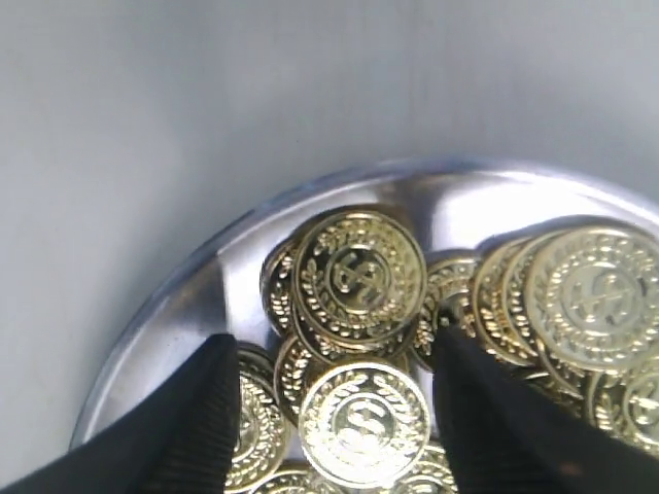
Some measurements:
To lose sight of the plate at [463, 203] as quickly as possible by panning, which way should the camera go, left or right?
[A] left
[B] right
A
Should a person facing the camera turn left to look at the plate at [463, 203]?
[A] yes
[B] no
A
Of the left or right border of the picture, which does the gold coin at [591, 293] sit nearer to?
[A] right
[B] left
A
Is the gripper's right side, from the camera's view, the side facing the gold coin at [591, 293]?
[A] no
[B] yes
B
